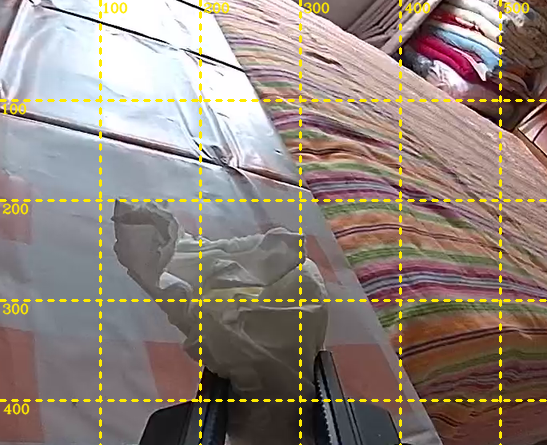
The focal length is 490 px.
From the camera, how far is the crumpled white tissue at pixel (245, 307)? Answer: 11 centimeters
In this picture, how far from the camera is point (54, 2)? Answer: 50 centimeters
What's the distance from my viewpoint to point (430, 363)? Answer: 39 centimeters
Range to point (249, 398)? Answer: 11 centimeters
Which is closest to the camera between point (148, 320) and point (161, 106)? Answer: Point (148, 320)
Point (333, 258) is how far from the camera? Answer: 39 centimeters
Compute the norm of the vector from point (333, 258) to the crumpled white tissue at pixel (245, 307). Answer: 29 centimeters
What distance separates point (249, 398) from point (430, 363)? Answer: 33 centimeters
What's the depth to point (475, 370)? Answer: 45 centimeters
